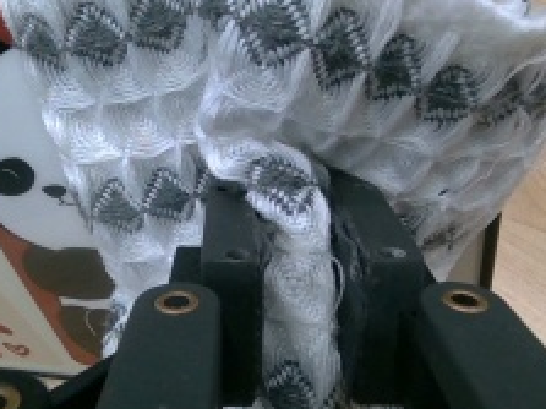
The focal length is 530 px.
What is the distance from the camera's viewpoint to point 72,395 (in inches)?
2.45

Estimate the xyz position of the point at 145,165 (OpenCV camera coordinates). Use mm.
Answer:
(-23, -7, 94)

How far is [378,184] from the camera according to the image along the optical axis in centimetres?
9.5

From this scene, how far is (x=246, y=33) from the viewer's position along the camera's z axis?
0.256 feet

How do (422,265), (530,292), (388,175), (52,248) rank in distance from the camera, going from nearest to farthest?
(422,265), (388,175), (52,248), (530,292)

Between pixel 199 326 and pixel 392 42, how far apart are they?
50 millimetres

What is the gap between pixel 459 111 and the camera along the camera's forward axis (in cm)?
8.6

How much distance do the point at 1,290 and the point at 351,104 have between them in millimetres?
164

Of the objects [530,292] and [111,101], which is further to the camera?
[530,292]

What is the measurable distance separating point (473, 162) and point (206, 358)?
0.060 meters

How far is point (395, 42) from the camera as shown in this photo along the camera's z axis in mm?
80

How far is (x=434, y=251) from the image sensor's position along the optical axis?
0.109 m

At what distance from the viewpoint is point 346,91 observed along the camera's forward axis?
0.084 meters

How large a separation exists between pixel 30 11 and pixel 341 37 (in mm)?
48

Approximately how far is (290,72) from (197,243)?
1.45 inches

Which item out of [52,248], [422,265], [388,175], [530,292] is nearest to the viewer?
[422,265]

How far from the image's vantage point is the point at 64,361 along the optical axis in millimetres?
230

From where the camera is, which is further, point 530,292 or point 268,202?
point 530,292

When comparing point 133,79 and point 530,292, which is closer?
point 133,79

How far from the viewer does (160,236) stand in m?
0.100

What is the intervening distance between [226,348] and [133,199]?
0.036 meters

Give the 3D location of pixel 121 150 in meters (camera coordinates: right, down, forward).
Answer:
(-0.027, -0.010, 0.093)

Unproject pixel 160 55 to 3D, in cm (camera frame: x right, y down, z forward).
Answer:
(-1.8, -2.4, 8.4)
